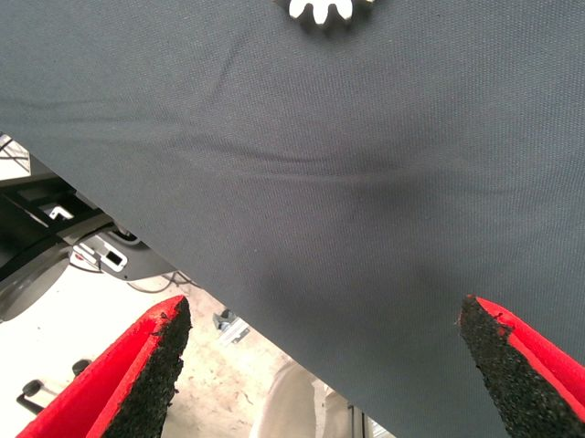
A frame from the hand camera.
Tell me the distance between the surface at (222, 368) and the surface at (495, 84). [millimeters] 1552
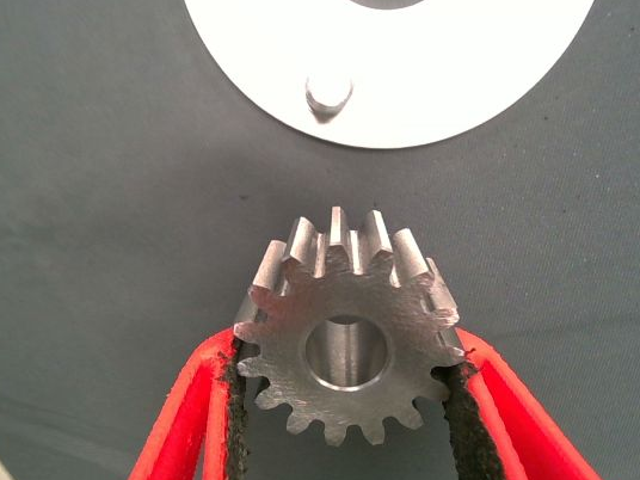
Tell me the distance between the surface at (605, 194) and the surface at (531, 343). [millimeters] 61
